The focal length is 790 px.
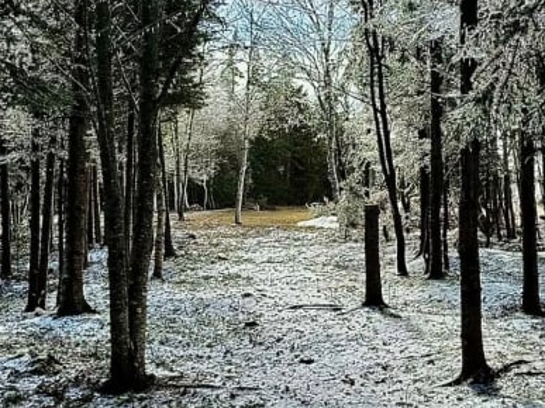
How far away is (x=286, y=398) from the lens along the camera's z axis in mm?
8043

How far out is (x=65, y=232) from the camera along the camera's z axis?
13.8m

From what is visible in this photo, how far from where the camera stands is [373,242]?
43.0 feet

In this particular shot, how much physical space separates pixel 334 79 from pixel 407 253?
5.34 metres

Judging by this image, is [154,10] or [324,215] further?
[324,215]

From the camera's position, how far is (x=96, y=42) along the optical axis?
9.01 meters

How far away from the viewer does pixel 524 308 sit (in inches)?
484

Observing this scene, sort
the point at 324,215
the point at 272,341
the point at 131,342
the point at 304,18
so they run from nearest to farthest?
the point at 131,342, the point at 272,341, the point at 304,18, the point at 324,215

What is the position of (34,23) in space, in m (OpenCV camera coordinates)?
(-1.48, -1.13, 4.95)

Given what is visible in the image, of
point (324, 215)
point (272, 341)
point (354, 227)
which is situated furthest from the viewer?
point (324, 215)

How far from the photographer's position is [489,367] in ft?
28.2

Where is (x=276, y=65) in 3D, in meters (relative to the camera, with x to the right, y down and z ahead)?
(0.15, -4.38, 24.78)

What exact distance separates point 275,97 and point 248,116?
133cm

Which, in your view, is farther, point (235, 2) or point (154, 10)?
point (235, 2)

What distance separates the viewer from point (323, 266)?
19355 mm

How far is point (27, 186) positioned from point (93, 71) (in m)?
17.4

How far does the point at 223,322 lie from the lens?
40.8 feet

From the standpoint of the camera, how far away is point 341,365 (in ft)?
31.2

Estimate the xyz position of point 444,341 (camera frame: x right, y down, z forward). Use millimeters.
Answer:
(2274, 1813, 10339)

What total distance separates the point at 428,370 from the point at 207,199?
37.0 m

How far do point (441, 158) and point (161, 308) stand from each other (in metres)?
6.20

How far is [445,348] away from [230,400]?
125 inches
